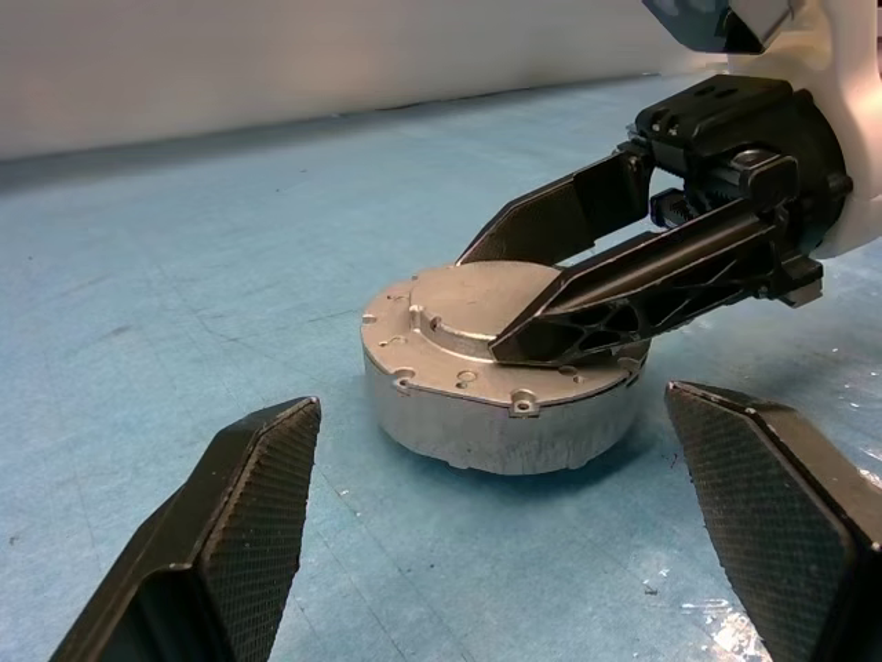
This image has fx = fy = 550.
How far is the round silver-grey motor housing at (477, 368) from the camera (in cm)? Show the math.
Actual span ≈ 8.1 cm
Opposite edges: (365, 368), (641, 368)
Span in the image = 641 - 365 = 276 px
Distance from the camera = focal length · actual span / span in the image = 550 · 8.1 / 276 = 16.1 cm
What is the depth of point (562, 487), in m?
0.166
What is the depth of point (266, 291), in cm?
27.9
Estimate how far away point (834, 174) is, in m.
0.141
